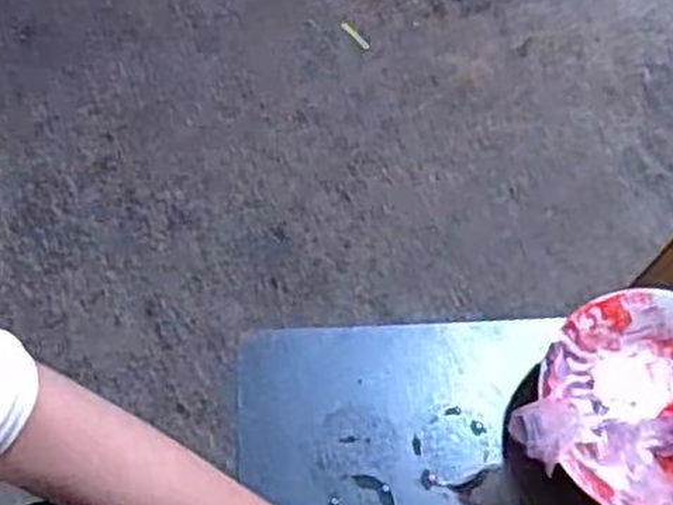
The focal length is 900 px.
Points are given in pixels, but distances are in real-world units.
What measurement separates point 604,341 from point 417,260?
2.712ft

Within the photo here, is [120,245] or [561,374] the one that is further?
[120,245]

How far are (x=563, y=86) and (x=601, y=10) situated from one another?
19.1 centimetres

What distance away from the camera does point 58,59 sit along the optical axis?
167.5 centimetres

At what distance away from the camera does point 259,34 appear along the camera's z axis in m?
1.690

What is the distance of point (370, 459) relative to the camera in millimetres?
644

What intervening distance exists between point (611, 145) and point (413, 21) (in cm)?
41.9

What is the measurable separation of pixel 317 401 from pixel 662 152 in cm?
112.2

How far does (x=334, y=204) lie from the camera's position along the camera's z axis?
152.0 cm

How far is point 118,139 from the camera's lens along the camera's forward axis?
158.1 centimetres

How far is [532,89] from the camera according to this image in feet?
5.353

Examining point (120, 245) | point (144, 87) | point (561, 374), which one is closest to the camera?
point (561, 374)

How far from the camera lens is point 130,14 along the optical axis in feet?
5.702

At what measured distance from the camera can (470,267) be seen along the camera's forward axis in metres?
1.467

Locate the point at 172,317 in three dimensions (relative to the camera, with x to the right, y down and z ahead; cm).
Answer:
(-26.5, 10.3, 143.6)

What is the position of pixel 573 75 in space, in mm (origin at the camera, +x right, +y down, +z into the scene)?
(423, -321, 1637)

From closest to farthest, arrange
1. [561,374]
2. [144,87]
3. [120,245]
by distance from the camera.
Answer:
[561,374] → [120,245] → [144,87]

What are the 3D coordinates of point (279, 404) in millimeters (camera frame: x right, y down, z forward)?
(-42, 109, 657)

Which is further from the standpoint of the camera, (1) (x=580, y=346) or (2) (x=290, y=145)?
(2) (x=290, y=145)

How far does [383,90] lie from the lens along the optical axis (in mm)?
1617

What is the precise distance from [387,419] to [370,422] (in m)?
0.012

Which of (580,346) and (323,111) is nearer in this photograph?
(580,346)

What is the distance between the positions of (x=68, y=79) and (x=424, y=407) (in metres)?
1.228
